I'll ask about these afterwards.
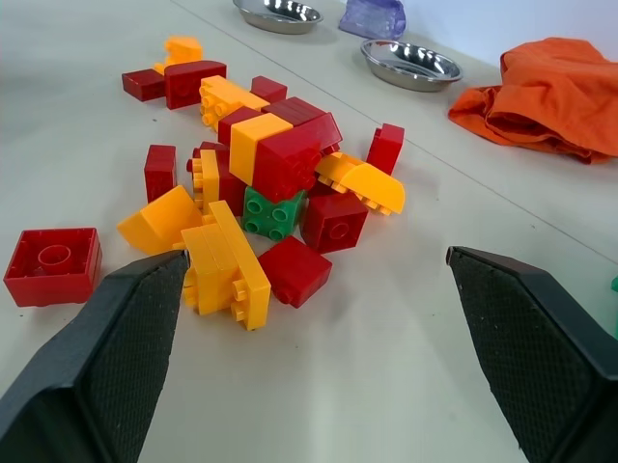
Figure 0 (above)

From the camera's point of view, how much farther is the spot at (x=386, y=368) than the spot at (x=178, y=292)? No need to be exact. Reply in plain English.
Seen from the camera, the spot at (x=386, y=368) lies further off than the spot at (x=178, y=292) by about 8 cm.
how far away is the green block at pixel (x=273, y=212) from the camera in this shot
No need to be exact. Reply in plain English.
Relative to the camera, the green block at pixel (x=273, y=212) sits at a depth of 21 cm.
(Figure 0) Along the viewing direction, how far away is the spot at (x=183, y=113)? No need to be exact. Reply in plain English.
The image puts the spot at (x=183, y=113) at a depth of 31 cm.
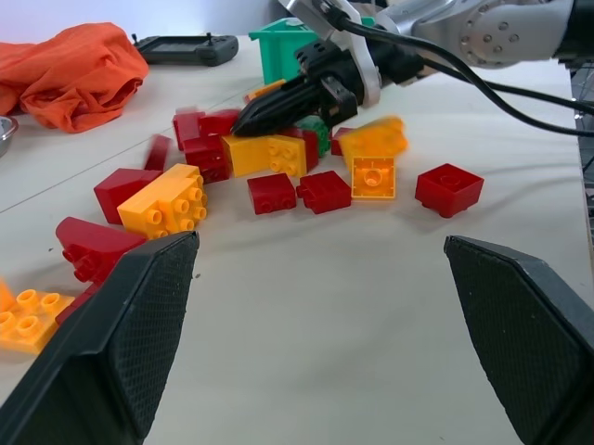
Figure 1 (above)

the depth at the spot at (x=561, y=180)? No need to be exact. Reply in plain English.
The depth of the spot at (x=561, y=180) is 29 cm.
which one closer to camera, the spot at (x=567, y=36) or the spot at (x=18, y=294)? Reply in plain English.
Between the spot at (x=18, y=294) and the spot at (x=567, y=36), the nearer to the camera turns out to be the spot at (x=18, y=294).
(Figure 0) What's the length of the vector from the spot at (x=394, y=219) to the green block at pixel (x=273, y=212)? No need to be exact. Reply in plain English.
In the real scene, the spot at (x=394, y=219) and the green block at pixel (x=273, y=212) are separated by 10 cm, point to point.
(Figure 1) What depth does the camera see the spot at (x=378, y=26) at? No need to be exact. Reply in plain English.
The estimated depth of the spot at (x=378, y=26) from the camera is 29 cm.
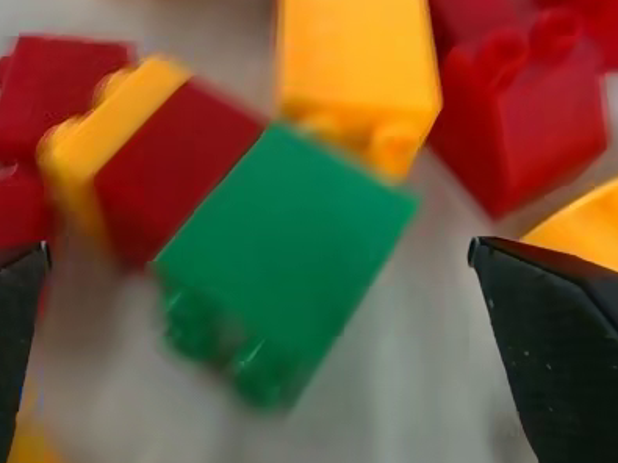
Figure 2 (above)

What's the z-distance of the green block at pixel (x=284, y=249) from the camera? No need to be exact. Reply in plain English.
From the lens, the green block at pixel (x=284, y=249) is about 10 cm away.
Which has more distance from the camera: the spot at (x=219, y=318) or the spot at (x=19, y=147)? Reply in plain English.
Comparing how far the spot at (x=19, y=147) and the spot at (x=219, y=318) are from the camera, the farther is the spot at (x=19, y=147).
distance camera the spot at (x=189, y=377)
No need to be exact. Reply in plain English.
The camera is separated from the spot at (x=189, y=377) by 12 cm.
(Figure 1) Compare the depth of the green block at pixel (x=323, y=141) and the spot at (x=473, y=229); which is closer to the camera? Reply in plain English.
For the green block at pixel (x=323, y=141) versus the spot at (x=473, y=229), closer to the camera is the spot at (x=473, y=229).
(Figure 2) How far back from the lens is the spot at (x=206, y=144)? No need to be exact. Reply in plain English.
The depth at the spot at (x=206, y=144) is 11 cm.
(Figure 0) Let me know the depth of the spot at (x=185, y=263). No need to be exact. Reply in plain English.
The camera sees the spot at (x=185, y=263) at a depth of 10 cm.
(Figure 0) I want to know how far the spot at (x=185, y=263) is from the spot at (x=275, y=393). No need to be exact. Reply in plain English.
Between the spot at (x=185, y=263) and the spot at (x=275, y=393), the distance is 9 cm.
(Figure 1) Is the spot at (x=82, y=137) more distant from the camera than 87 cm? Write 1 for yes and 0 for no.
0
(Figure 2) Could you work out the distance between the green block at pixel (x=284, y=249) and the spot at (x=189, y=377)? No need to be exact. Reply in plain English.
The estimated distance from the spot at (x=189, y=377) to the green block at pixel (x=284, y=249) is 4 cm.
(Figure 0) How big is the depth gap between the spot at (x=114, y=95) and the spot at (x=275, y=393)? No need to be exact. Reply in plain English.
The depth gap between the spot at (x=275, y=393) and the farther spot at (x=114, y=95) is 16 cm.
